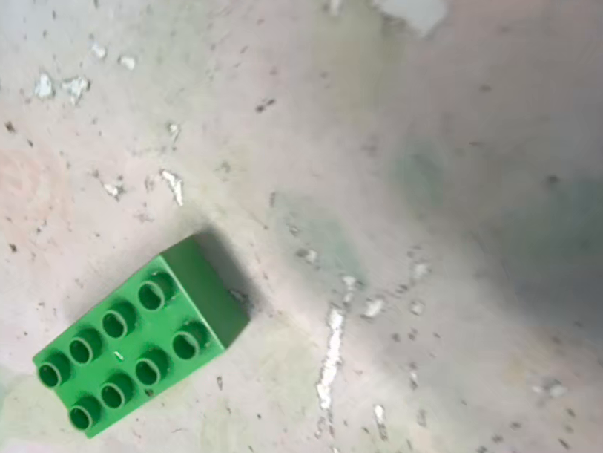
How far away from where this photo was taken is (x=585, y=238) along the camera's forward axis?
0.421 feet

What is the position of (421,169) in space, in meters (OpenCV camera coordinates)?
(0.031, -0.013, 0.135)

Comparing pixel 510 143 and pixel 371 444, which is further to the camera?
pixel 371 444

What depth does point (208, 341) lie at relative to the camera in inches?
5.55

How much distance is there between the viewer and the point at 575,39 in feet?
0.397

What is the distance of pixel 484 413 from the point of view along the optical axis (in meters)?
0.144

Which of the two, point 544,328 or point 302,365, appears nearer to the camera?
point 544,328

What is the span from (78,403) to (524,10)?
0.160 meters

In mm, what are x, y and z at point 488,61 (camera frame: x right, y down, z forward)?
(45, -36, 126)

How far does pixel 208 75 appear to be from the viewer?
0.471 feet

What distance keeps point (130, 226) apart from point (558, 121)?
0.407 feet

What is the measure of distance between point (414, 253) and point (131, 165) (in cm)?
8.9

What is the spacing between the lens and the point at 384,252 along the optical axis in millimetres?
142

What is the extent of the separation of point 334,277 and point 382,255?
1.5 cm

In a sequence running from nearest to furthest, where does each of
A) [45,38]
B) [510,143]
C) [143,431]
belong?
1. [510,143]
2. [45,38]
3. [143,431]

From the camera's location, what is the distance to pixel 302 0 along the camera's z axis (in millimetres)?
133

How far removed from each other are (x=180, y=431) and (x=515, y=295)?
118 millimetres

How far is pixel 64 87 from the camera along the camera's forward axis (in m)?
0.155

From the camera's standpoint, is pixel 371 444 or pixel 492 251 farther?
pixel 371 444

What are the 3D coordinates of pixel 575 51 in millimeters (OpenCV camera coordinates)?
(62, -37, 121)

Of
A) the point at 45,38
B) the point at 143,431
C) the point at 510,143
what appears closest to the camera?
the point at 510,143

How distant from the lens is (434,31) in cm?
12.8

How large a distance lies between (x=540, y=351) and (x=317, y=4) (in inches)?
4.06
